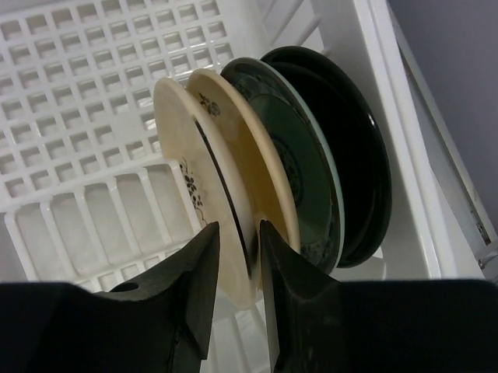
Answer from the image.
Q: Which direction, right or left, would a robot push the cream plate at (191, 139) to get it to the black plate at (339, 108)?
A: Right
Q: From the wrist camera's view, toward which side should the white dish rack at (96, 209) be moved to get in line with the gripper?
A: Right
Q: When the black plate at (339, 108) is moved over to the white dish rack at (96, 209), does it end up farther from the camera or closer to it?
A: Farther
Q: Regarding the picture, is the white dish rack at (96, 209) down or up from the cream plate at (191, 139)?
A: Down
